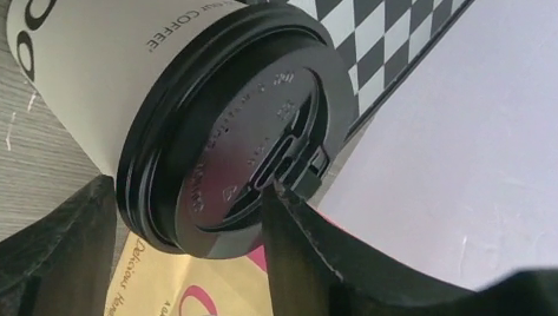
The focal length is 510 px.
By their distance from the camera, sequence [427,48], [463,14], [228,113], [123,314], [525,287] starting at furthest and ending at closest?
[463,14], [427,48], [123,314], [228,113], [525,287]

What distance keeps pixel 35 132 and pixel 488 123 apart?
1.455 feet

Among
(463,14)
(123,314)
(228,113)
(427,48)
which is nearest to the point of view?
(228,113)

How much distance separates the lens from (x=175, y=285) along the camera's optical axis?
30.6 cm

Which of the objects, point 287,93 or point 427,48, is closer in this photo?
point 287,93

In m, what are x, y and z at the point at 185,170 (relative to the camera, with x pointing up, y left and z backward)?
(-0.003, 0.024, -0.127)

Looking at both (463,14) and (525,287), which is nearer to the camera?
(525,287)

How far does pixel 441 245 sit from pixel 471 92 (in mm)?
157

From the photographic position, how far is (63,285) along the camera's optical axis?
0.086 meters

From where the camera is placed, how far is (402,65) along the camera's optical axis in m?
0.483

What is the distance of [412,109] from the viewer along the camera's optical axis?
0.568 m

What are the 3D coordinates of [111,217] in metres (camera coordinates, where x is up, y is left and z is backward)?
(-0.016, 0.046, -0.136)

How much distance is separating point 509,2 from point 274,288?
51.1 cm

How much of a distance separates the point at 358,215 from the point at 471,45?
0.212 meters

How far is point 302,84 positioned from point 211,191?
4.0 centimetres

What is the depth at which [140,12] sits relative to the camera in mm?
144

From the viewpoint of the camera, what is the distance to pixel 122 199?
133 millimetres

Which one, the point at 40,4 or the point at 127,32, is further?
the point at 40,4

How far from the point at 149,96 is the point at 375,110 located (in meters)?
0.379

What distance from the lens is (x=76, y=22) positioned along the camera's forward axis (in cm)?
15.4

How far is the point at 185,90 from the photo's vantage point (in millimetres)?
124

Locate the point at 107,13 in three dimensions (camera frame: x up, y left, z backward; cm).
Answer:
(4.5, 5.3, -14.9)

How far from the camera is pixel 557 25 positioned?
20.64 inches
